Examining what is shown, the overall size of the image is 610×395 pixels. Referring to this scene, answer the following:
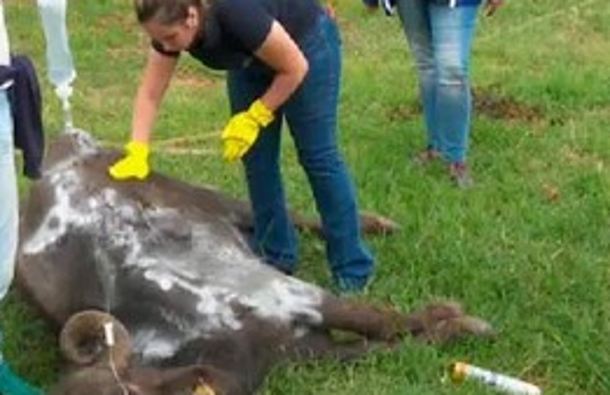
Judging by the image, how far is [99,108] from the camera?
24.2 feet

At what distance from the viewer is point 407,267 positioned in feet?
15.5

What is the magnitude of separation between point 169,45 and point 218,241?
621 millimetres

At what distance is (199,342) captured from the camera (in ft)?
12.2

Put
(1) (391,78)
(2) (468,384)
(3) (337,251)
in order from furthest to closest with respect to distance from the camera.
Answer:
(1) (391,78), (3) (337,251), (2) (468,384)

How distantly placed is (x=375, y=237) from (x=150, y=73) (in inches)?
47.5

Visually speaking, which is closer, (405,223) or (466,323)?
(466,323)

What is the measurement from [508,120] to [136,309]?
357 cm

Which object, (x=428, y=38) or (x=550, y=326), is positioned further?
(x=428, y=38)

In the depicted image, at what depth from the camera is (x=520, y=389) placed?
376 centimetres

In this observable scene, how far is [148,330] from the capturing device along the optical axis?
381cm

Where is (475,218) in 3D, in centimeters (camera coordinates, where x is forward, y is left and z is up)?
(520, -67, -8)

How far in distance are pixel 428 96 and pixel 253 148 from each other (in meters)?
1.62

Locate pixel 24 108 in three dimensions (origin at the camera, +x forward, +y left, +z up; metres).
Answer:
(3.32, 0.70, 0.22)

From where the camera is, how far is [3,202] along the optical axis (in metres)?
3.28

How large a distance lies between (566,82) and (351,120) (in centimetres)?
142

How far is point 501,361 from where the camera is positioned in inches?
158

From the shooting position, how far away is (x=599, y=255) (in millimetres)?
4854

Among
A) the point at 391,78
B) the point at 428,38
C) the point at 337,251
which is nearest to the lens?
the point at 337,251

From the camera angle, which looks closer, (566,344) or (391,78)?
(566,344)

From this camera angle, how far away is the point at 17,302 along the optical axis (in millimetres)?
4403

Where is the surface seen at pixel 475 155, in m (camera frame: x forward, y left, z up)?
(6.16, -0.79, 0.20)

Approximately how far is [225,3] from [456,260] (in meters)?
1.35
